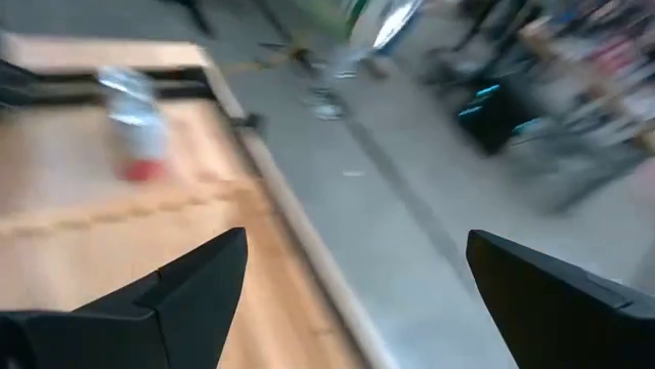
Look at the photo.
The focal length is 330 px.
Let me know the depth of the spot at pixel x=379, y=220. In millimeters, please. The spot at pixel x=379, y=220 sits about 1836 millimeters away.
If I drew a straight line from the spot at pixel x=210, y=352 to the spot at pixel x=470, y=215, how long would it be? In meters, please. About 2.287 meters.
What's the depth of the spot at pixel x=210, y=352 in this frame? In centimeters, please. It's 8.0 centimeters away.
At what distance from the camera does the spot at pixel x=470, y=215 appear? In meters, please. Estimated at 2.166 meters.
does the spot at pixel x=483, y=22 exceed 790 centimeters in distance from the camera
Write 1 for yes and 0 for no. 0
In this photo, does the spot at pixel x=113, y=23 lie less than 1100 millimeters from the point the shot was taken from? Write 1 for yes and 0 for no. 0
